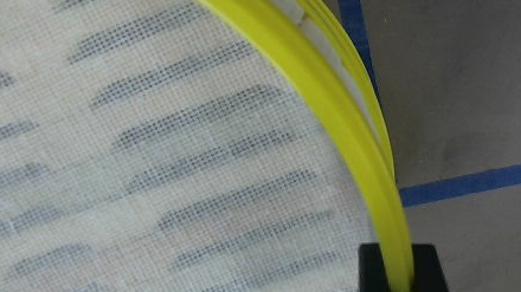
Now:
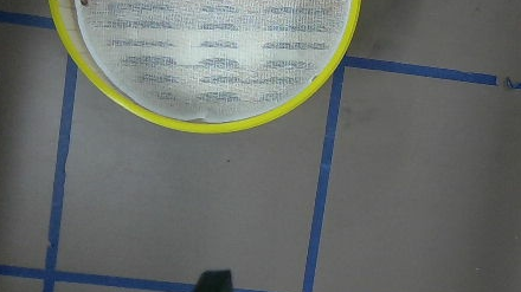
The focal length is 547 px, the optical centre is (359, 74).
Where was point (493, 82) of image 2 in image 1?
out of view
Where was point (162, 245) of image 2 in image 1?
out of view
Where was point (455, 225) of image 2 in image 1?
out of view
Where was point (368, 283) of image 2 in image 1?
out of view
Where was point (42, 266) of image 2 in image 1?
out of view
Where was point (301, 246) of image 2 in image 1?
out of view
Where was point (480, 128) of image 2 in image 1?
out of view
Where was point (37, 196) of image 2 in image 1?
out of view
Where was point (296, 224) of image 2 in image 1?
out of view
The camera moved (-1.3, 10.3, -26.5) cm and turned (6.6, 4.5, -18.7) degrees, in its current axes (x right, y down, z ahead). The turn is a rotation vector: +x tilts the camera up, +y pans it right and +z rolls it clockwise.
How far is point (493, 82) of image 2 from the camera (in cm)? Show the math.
Match in image 1: out of view, so can't triangulate
Depth by eye ≈ 53.5 cm
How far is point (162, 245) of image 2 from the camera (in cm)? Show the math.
Match in image 1: out of view, so can't triangulate
Depth by eye ≈ 52.3 cm
